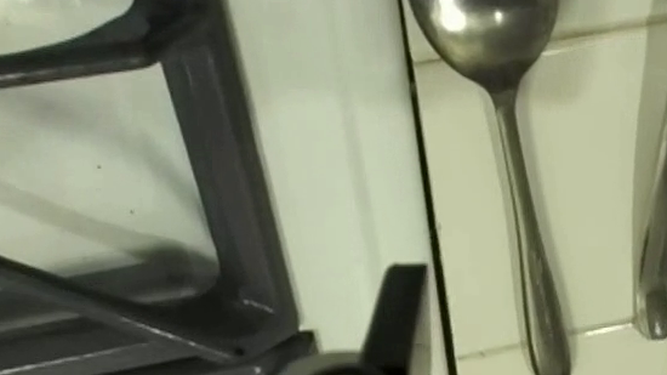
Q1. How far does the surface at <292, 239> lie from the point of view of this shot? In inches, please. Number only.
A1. 11.3

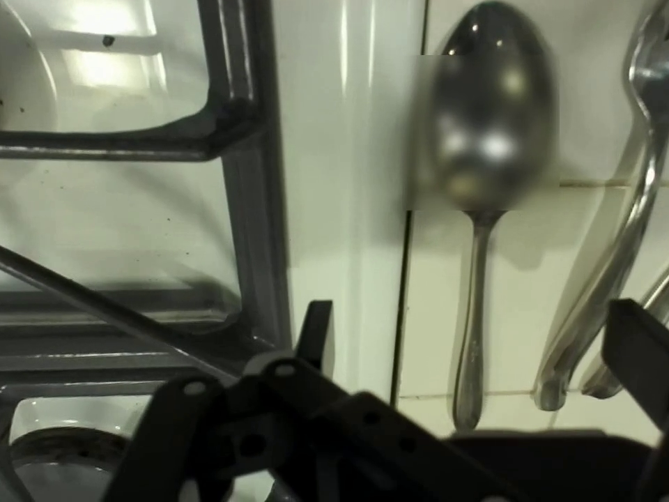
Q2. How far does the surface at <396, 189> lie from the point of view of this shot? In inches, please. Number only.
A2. 7.1

